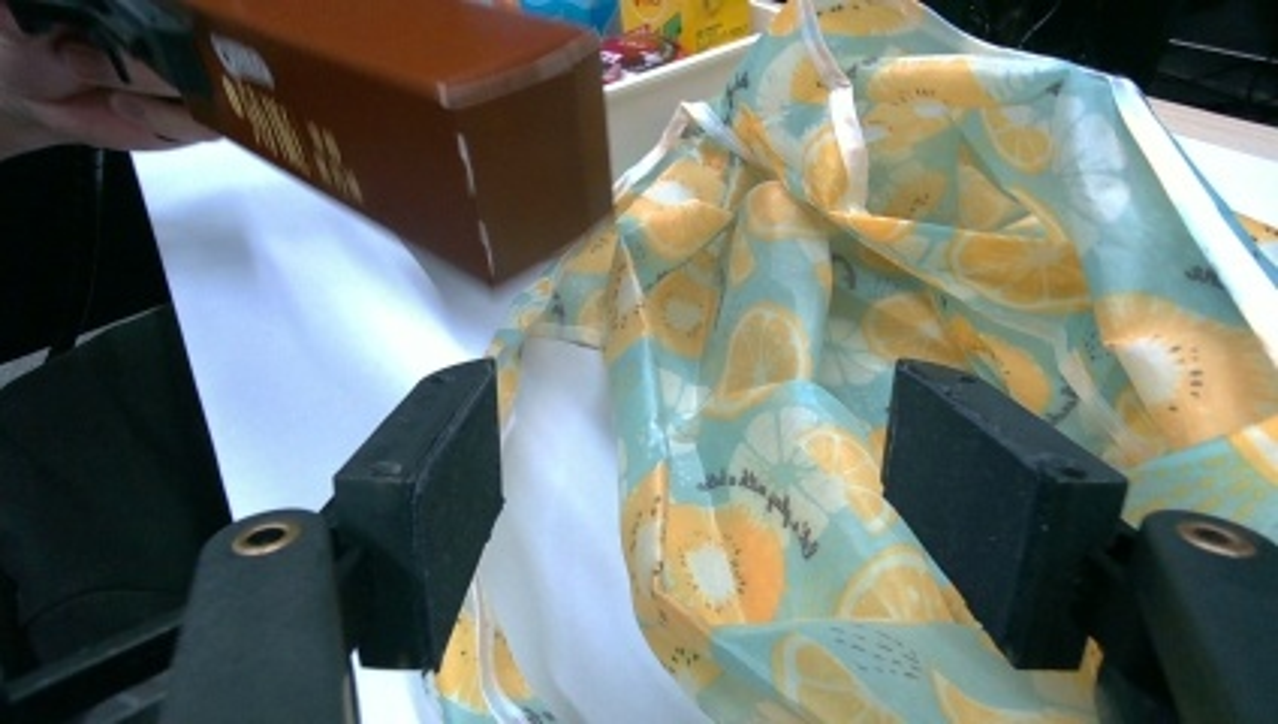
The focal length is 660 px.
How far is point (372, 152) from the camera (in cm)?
16.9
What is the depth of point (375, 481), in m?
0.069
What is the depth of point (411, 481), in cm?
6.9
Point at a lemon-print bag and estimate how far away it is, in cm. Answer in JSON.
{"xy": [779, 242], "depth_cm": 24.0}
